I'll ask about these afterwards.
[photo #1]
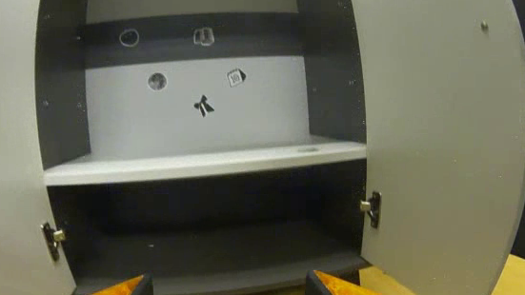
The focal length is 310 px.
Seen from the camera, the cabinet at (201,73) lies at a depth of 59.4 centimetres.
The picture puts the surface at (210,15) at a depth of 58.3 centimetres.
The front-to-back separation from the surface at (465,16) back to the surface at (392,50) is 12.2 centimetres.
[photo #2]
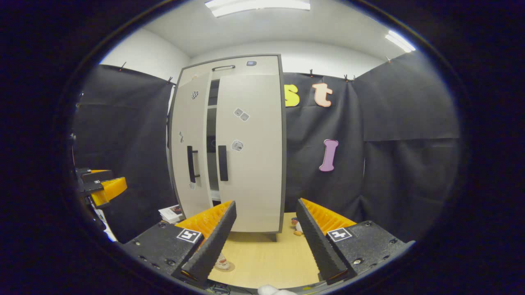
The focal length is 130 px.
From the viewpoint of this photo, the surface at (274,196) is 48.5 centimetres away.
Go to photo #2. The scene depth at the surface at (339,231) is 6.3 centimetres.
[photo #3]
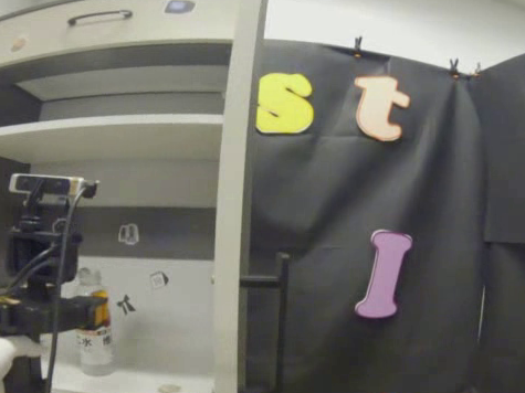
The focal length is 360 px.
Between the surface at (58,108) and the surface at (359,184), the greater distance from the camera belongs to the surface at (359,184).
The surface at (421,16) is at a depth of 117.5 centimetres.
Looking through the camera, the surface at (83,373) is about 44.6 centimetres away.
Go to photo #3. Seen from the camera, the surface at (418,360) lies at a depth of 88.6 centimetres.
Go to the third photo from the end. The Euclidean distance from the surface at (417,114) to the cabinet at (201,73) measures 42.8 centimetres.
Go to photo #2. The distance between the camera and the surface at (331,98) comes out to 93.2 centimetres.
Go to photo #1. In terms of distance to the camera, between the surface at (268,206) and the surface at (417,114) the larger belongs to the surface at (268,206).
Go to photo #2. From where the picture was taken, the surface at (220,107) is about 42.3 centimetres away.
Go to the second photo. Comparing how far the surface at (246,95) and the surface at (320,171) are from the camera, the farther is the surface at (320,171).
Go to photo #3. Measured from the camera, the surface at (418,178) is 97.9 centimetres away.
